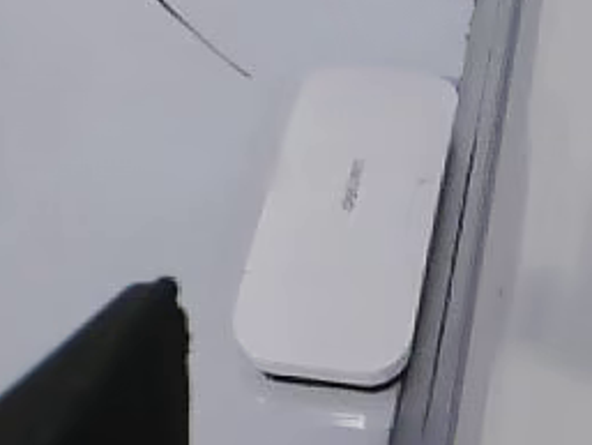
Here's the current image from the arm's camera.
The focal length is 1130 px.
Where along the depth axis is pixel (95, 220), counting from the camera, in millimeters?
452mm
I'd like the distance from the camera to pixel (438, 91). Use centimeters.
42.9cm
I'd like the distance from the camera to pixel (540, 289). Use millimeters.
418mm
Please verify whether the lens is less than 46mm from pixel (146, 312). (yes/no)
no
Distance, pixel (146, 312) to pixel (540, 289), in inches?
12.8in
